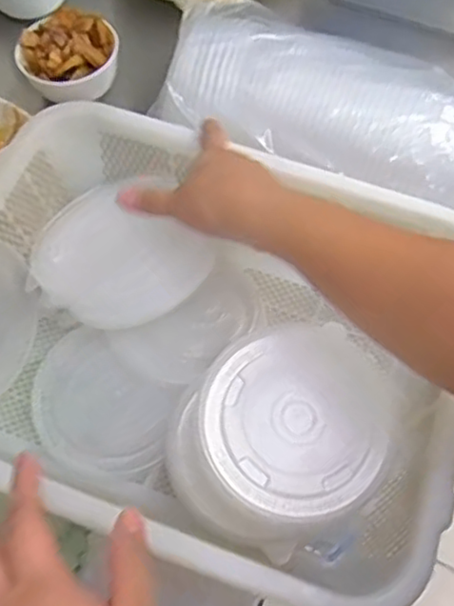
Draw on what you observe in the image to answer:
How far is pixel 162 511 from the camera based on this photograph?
0.523 m

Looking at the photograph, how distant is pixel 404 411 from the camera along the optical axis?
18.26 inches

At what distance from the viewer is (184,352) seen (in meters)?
0.556

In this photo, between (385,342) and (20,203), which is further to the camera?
(20,203)

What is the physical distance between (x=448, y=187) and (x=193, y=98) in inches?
8.87

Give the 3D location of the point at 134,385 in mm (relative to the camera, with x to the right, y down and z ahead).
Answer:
(-76, 68, 548)

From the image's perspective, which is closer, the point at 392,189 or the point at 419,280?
the point at 419,280

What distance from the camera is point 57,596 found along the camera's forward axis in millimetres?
294

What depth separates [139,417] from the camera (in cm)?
54.2

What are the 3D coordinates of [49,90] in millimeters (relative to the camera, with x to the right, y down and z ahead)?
(-188, -226, 708)

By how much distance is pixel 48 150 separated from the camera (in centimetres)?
57.2

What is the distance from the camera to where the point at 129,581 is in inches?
12.37

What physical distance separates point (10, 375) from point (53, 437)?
2.88 inches

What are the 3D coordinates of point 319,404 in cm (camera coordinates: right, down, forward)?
(6.4, 7.0, 45.7)

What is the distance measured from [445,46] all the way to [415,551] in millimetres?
653

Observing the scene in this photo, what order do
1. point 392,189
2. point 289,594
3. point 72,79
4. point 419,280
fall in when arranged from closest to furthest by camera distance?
point 419,280, point 289,594, point 392,189, point 72,79

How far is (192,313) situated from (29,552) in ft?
0.928

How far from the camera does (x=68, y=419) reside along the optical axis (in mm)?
541

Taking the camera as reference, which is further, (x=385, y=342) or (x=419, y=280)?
(x=385, y=342)

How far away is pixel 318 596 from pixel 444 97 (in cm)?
38.7

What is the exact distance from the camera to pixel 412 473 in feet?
1.454

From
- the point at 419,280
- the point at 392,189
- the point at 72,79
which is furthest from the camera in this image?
the point at 72,79
